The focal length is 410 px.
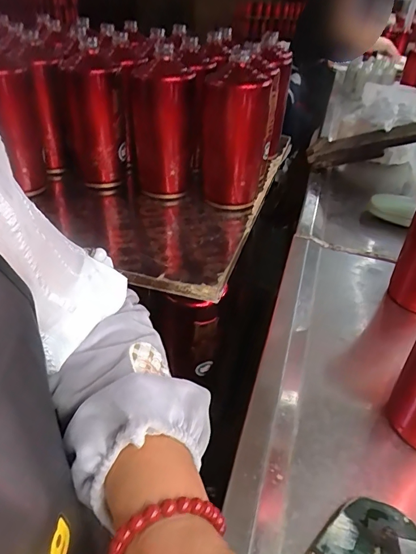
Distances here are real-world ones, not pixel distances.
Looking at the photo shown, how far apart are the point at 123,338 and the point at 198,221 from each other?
29.2 centimetres

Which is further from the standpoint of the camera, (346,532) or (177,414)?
(346,532)

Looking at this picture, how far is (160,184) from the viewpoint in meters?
0.599

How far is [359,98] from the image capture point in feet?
5.112

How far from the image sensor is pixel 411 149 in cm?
89.3

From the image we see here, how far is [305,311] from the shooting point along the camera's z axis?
487mm

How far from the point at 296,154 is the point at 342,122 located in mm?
262

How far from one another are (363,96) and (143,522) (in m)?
1.673

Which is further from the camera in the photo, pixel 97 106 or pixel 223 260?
pixel 97 106

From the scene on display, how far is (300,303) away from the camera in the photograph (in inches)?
19.27

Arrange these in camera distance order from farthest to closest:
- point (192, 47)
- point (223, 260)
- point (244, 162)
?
point (192, 47), point (244, 162), point (223, 260)

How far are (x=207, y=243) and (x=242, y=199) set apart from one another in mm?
122

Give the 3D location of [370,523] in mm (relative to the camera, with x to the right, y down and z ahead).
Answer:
(114, 172, 285)

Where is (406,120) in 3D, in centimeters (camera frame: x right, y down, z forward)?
(43.5, -34.2, 89.5)

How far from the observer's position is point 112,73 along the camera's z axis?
1.833ft

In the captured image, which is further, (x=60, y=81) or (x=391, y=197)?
(x=391, y=197)

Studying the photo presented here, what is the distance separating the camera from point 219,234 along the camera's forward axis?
0.517m

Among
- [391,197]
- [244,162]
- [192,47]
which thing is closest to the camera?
[244,162]

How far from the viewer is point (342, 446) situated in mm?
347

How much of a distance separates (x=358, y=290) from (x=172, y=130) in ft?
1.106

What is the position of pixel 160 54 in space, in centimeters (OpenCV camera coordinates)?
(-6.3, -29.4, 53.8)

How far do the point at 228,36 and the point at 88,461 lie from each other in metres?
0.810

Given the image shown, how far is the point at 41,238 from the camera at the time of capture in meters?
0.259
